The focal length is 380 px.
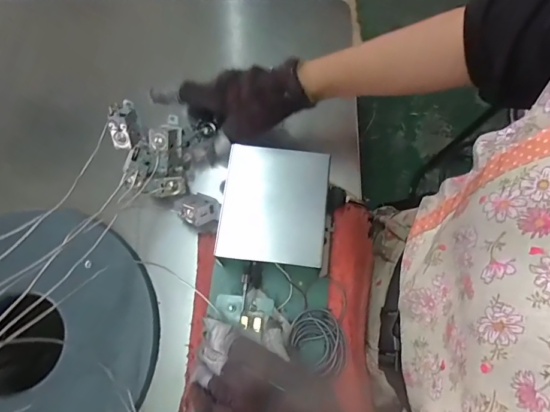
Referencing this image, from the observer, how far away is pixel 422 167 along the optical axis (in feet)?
4.78

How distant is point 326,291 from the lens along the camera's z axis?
45.1 centimetres

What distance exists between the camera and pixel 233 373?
328mm

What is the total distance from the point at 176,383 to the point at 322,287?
0.21 meters

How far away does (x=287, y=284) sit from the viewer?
45.1 centimetres

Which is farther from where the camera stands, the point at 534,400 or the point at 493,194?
the point at 493,194

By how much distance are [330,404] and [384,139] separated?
1.25 metres

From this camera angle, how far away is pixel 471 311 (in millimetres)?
238

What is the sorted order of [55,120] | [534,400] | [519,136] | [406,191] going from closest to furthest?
[534,400]
[519,136]
[55,120]
[406,191]

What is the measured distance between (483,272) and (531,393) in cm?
6.7

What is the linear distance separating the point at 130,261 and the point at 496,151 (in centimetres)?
40.4

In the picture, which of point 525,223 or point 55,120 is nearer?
point 525,223

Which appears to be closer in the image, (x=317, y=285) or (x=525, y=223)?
(x=525, y=223)

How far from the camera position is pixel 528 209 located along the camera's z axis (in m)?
0.22

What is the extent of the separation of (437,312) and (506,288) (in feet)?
0.26

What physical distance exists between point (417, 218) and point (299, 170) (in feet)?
0.41

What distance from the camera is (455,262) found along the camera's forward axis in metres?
0.27

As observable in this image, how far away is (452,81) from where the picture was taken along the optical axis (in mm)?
407

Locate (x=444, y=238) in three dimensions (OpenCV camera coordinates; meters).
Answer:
(0.125, 0.024, 0.281)

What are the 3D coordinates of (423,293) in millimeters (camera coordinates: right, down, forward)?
(119, 69, 303)

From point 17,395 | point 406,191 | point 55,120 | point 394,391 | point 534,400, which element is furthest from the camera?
point 406,191

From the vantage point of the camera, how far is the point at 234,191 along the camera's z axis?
40.1cm

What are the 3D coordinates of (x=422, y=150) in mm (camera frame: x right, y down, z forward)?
(566, -216, 1465)
